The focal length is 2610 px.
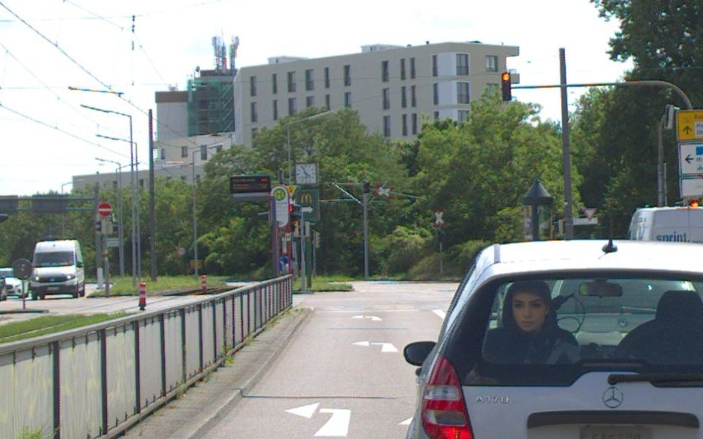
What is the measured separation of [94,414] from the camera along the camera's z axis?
1740 centimetres

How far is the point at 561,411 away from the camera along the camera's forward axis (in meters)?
10.3

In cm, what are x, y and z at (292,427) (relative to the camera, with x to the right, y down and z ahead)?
(-51, 179, 2260)

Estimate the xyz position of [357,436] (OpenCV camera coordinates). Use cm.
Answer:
(5, 178, 2156)

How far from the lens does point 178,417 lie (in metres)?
22.4

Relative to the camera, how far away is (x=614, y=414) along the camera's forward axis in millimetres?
10293

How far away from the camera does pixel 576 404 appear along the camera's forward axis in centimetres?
1032

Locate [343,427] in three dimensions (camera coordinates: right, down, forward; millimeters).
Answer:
(-73, 1792, 22552)

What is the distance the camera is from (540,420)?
10310mm

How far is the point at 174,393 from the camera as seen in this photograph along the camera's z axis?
2341 centimetres

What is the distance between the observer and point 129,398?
19.3 meters

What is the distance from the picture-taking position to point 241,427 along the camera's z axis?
74.6 ft
